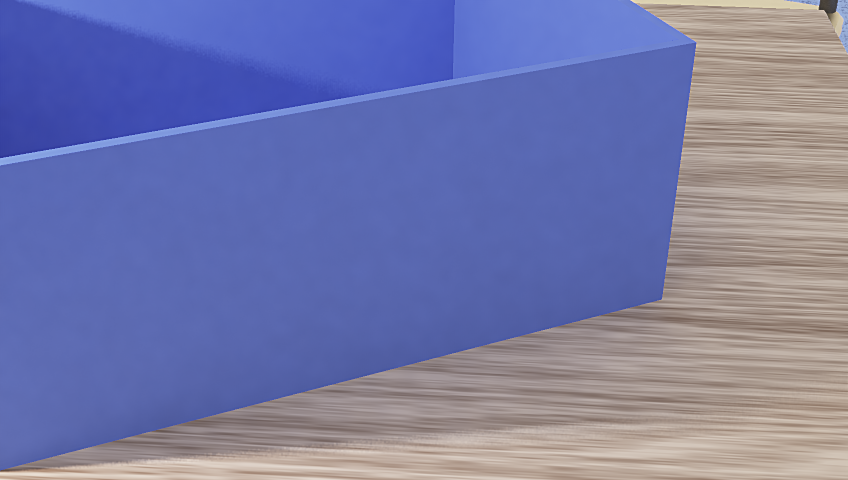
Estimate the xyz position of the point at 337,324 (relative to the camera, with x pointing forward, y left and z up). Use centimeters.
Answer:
(68.4, 4.7, -4.6)

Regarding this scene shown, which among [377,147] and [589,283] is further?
[589,283]

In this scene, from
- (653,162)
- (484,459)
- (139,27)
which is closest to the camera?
(484,459)

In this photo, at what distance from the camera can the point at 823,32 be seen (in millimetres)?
1148

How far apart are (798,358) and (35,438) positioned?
0.42 m

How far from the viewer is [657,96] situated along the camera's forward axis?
2.286 feet

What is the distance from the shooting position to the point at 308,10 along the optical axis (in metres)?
0.91

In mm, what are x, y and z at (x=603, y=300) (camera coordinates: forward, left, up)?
(758, -108, -36)

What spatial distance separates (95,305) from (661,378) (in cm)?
31.3

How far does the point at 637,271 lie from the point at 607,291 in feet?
0.07

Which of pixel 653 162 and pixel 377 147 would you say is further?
pixel 653 162

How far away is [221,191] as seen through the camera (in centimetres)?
61.4

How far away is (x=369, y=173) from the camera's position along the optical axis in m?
0.64

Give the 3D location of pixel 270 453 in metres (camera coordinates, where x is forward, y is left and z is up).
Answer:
(0.654, 0.080, -0.111)

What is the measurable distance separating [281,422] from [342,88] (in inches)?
13.79

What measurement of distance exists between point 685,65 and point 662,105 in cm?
2.5

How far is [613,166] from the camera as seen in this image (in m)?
0.71

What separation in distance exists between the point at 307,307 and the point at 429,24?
356 mm

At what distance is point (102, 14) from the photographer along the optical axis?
33.46 inches

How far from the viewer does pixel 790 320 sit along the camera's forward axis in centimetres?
76.1

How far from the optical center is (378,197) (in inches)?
25.73

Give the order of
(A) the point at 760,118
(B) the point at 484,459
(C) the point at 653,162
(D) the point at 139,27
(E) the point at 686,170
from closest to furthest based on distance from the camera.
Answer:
(B) the point at 484,459 → (C) the point at 653,162 → (D) the point at 139,27 → (E) the point at 686,170 → (A) the point at 760,118

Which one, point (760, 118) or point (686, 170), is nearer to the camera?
point (686, 170)
